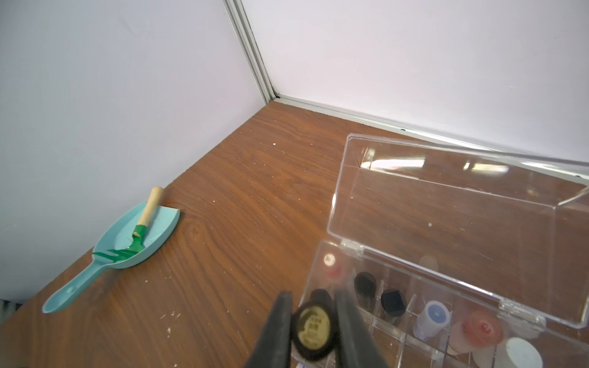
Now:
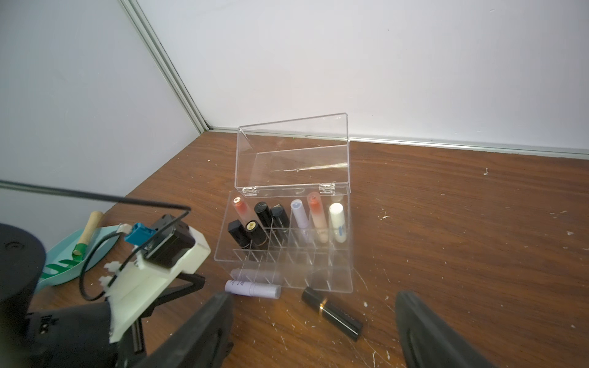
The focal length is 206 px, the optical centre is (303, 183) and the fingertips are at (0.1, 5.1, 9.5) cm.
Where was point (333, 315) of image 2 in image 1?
out of view
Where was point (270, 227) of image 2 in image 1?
[371, 313]
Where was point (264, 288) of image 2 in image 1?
out of view
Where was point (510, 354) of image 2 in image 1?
out of view
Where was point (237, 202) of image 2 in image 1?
[330, 265]
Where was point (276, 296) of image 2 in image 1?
out of view
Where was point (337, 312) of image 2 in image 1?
out of view
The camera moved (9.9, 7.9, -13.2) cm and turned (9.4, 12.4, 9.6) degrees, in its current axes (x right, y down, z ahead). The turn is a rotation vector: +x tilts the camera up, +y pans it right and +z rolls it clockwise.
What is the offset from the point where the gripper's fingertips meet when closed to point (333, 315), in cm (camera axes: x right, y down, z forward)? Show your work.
Match in image 1: out of view, so can't triangulate
Estimated depth ≈ 25.2 cm
Right of the camera ≈ 3.7 cm
Down from the camera ≈ 15.0 cm
Offset = (right, down, depth) - fingertips = (3.7, 15.0, 25.2) - (0.1, 5.1, 9.5) = (3.6, 9.9, 15.7) cm
Between the fingers? no
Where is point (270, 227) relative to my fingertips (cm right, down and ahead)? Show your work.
Match in image 1: (371, 313)
Lens distortion: small
Without the rotation = (371, 313) rotated by (-9.4, -12.4, -9.6) degrees = (354, 345)
Disparity in y = 345 - 227 = 118 px
Pixels from centre = 345 - 183 = 162 px
Depth = (focal length × move down - pixels from centre × move ahead) / disparity = (206 × 7.9 - 162 × (-13.2)) / 118 = (1627.4 - (-2138.4)) / 118 = 3765.8 / 118 = 31.9 cm
Right of the camera ≈ -5.2 cm
Down from the camera ≈ 6.2 cm
Offset = (right, down, depth) - fingertips = (-5.2, 6.2, 31.9) - (0.1, 5.1, 9.5) = (-5.3, 1.1, 22.4) cm
Between the fingers? no
